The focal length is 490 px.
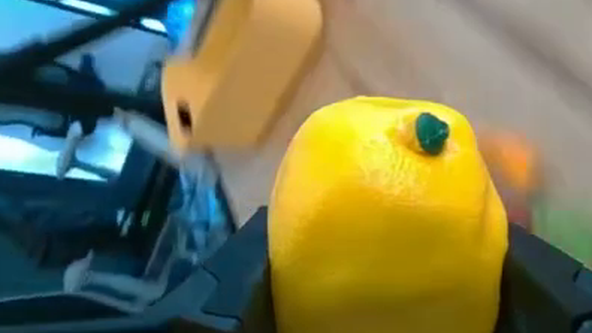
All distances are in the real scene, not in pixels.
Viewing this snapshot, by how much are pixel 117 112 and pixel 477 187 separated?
0.599 meters

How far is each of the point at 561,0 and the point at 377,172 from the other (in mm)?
230

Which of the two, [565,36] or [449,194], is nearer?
[449,194]

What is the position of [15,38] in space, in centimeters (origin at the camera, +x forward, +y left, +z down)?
(309.3, 169.4, -78.7)

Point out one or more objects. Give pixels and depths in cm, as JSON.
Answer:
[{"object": "yellow lemon", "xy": [383, 235], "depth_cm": 7.7}]

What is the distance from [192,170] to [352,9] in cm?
30.7

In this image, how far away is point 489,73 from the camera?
0.916ft

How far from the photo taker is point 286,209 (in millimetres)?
84

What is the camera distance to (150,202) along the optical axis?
0.759m

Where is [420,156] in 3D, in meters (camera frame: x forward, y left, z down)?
(0.079, -0.021, -0.002)

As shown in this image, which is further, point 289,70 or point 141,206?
point 141,206

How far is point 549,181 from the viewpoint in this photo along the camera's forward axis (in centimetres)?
24.1

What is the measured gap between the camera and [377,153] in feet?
0.257

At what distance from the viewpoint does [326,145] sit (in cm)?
8.3

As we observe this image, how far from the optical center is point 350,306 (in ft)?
0.267

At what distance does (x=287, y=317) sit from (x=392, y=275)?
1.9 cm

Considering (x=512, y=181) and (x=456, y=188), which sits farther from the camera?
(x=512, y=181)

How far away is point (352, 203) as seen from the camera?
7.7 centimetres
